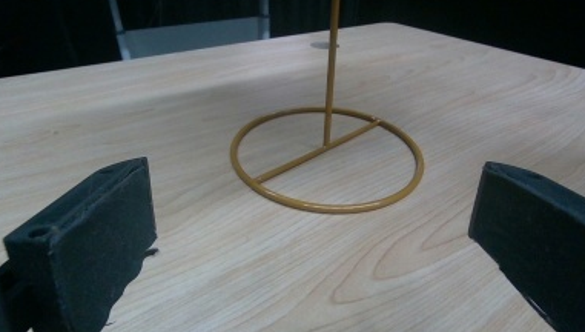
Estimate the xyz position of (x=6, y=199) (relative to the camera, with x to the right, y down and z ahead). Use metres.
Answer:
(-0.202, 0.023, 0.227)

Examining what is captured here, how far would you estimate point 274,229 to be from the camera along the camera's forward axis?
21.0 centimetres

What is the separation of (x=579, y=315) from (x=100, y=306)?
0.310ft

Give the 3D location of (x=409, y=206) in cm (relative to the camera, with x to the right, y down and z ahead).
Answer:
(8.0, 2.8, 23.2)

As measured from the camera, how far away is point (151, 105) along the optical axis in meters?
0.360

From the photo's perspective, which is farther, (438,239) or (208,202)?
(208,202)

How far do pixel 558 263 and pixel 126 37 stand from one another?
1813 millimetres

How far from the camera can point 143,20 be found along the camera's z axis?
1747mm

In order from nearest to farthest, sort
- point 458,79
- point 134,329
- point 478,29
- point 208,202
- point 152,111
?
point 134,329 → point 208,202 → point 152,111 → point 458,79 → point 478,29

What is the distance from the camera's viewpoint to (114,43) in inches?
61.33

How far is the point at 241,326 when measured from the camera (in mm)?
157

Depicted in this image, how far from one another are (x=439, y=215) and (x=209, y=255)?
15.1cm

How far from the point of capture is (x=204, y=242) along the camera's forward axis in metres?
0.200

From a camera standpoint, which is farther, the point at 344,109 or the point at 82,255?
the point at 344,109

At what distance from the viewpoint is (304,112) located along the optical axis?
0.350m

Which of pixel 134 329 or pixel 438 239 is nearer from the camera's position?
pixel 134 329

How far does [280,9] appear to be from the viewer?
2.313 metres

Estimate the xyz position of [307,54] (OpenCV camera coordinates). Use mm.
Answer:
(24, -176, 527)

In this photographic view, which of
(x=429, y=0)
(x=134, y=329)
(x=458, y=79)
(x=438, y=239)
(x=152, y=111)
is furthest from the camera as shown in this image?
(x=429, y=0)

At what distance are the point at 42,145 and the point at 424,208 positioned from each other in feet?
1.053

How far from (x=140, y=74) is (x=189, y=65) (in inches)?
2.72

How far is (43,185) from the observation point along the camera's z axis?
24.1 cm

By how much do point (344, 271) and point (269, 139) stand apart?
152mm
